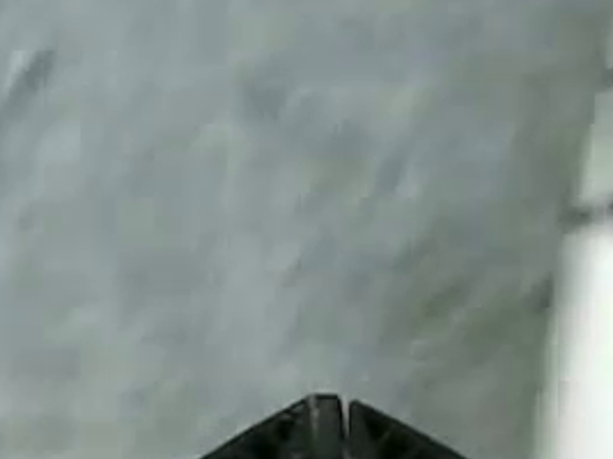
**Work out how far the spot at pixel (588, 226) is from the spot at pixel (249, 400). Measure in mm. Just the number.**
64

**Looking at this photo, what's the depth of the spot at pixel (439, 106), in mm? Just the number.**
172

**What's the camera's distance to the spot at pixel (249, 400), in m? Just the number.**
0.167

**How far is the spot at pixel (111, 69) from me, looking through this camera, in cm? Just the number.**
16.8

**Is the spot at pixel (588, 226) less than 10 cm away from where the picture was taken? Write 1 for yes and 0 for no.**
0

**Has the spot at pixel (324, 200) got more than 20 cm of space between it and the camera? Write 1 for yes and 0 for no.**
0

